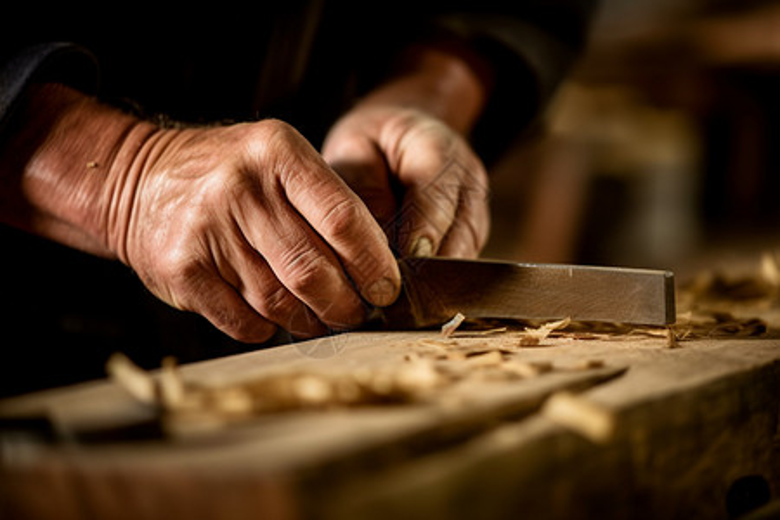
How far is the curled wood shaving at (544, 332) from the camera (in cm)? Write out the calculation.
Endpoints: (520, 338), (568, 325)
Physical size ≈ 2.0 cm
Size in pixels = √((568 − 520)² + (338 − 325)²) = 50 px
Focal length ≈ 1820 px
Distance from the camera = focal length × physical size / size in pixels = 1820 × 2.0 / 50 = 72.8 cm
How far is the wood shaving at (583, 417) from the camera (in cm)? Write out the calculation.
Endpoints: (546, 401), (612, 434)
Physical size ≈ 2.4 cm
Size in pixels = √((612 − 546)² + (434 − 401)²) = 74 px
Distance from the camera = focal length × physical size / size in pixels = 1820 × 2.4 / 74 = 59.0 cm
